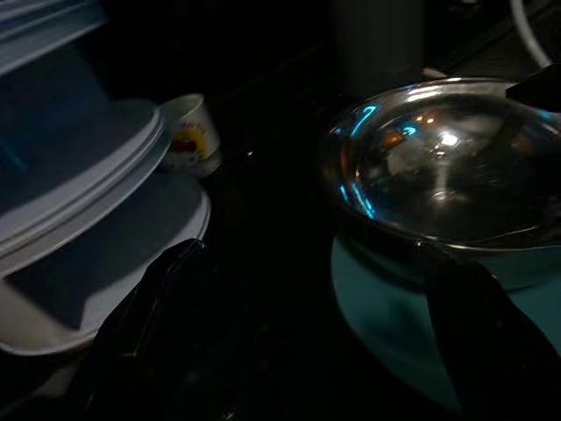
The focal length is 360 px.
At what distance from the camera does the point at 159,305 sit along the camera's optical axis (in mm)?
73

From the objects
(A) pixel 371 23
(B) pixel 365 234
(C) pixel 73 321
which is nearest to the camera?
(B) pixel 365 234

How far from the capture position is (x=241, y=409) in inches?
8.24

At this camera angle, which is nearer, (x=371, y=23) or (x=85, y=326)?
(x=85, y=326)

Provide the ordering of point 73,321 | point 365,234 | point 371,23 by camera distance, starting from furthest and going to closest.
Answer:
point 371,23
point 73,321
point 365,234

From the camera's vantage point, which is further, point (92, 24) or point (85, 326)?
point (85, 326)

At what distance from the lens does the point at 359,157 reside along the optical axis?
23.9 centimetres

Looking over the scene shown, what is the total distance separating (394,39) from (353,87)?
3.38 inches

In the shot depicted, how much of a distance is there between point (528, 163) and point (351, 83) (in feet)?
1.034

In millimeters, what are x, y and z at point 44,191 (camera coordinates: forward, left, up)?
(248, 168, 9)

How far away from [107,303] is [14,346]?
2.91 inches

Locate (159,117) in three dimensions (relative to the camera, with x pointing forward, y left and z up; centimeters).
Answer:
(30.5, 10.6, 7.5)

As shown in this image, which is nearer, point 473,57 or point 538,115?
point 538,115

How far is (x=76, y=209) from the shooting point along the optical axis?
8.83 inches

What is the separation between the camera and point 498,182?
223 mm

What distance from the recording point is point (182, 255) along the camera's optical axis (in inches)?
3.56

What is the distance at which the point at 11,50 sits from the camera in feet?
0.591

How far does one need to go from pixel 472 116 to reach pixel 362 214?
12.8 centimetres

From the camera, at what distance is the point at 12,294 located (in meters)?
0.247

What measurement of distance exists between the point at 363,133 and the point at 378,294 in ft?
0.357

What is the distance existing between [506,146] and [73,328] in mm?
345

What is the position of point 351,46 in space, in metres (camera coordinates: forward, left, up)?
(0.452, -0.088, 0.203)

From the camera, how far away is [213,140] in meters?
0.441
